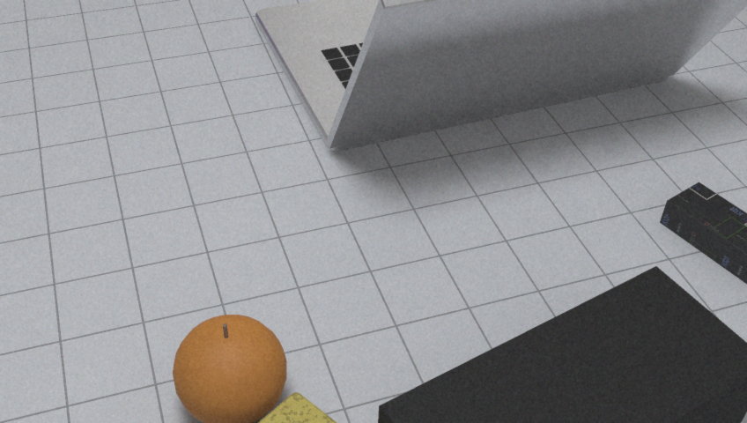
Q1. At what distance from the camera does the point at column 568, row 337 appear?
A1. 52.6 cm

Q2. Along the viewing direction, how far away is the point at column 430, row 50?
A2. 62.1 cm

Q3. How much farther into the scene does the laptop at column 473, row 56 lie than the point at column 628, row 404?
A3. 16.3 cm

Q4. Could you check which is nearer to the camera, the point at column 727, row 16 or the point at column 496, row 330?
A4. the point at column 496, row 330

Q5. How far into the scene is the point at column 397, row 11, counting from the camera?
A5. 55.4 cm

Q6. How far does the point at column 531, row 24 lie from the point of view of this shot?
A6. 63.2 cm

